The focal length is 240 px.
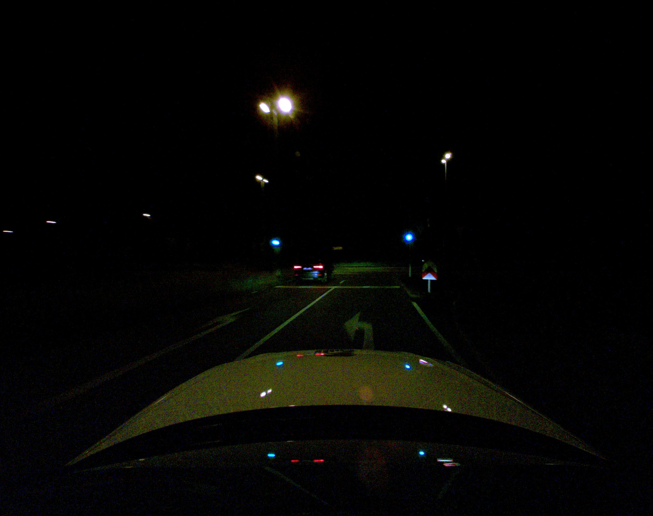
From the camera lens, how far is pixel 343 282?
14280 mm

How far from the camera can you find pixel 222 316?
6249 mm

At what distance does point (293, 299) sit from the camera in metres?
8.87

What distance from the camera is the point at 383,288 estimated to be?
11.5 metres

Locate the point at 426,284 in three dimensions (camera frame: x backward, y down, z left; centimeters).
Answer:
(-1163, 130, -456)

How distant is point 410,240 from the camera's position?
39.6 metres

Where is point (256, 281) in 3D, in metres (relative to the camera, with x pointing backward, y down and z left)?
(-10.96, 1.11, 3.35)

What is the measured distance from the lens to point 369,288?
11.5m

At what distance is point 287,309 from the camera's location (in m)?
7.10

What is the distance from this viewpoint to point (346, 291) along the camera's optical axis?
10.9 m

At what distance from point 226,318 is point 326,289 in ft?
19.3

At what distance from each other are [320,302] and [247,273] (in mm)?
4771

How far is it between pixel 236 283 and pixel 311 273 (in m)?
4.46

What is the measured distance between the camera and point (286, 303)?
26.5 ft

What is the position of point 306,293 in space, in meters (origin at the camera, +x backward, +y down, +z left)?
(-10.37, 1.53, 1.02)
